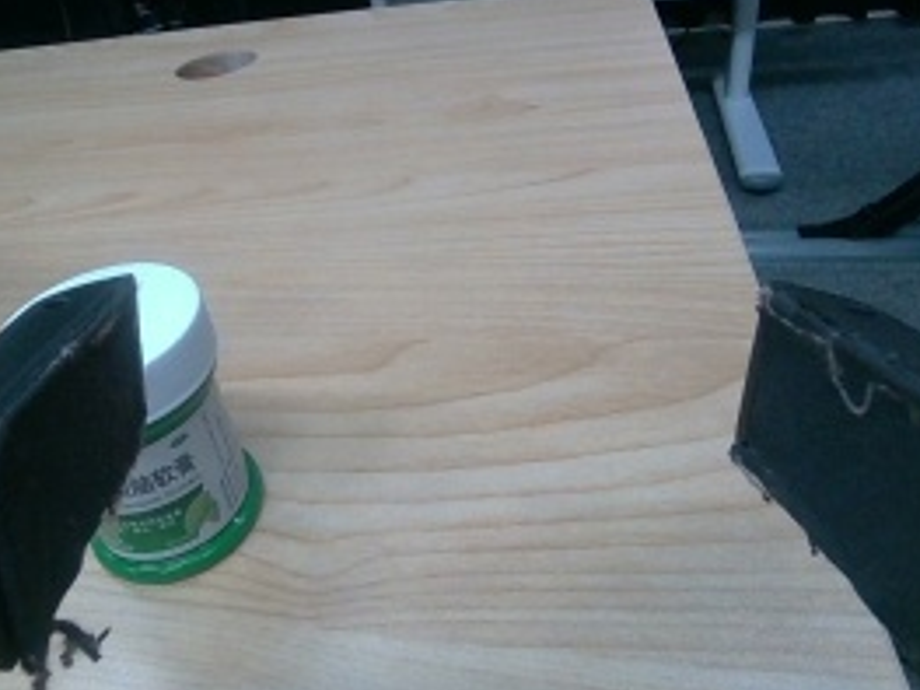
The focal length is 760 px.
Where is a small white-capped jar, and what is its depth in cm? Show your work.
Position in the image: (166, 453)
Endpoints: (144, 265), (185, 574)
Apparent size = √((185 − 144)² + (574 − 265)²) = 312 px
True size ≈ 6.4 cm
Distance from the camera = focal length × true size / apparent size = 760 × 6.4 / 312 = 15.6 cm
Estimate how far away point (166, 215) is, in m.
0.297
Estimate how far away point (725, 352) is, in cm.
18.8
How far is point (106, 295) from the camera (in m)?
0.092
